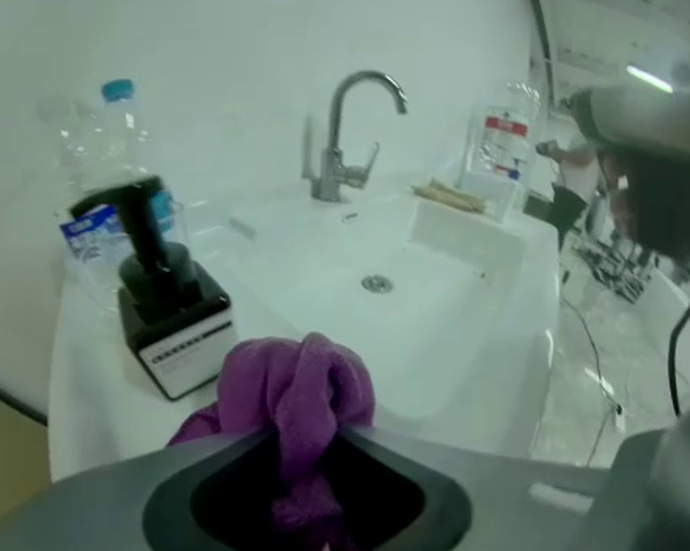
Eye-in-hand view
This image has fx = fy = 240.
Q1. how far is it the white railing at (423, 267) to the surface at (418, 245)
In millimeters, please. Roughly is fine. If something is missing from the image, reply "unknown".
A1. unknown

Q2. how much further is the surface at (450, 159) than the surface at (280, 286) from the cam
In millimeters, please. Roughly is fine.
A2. Around 667 millimeters deeper.

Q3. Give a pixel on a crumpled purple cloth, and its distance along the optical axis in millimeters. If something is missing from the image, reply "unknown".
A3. (300, 386), 86 millimeters

